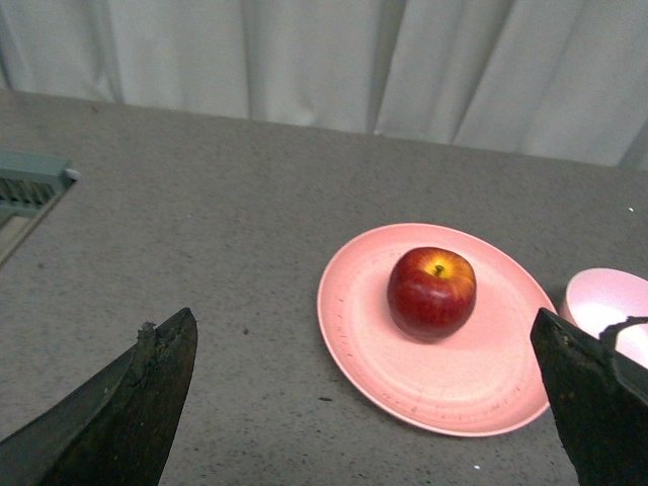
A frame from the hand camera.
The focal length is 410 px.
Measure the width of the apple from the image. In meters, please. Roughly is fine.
0.07
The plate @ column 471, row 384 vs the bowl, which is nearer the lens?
plate
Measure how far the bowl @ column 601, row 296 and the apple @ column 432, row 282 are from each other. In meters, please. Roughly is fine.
0.22
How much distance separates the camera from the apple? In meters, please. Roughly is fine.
0.33
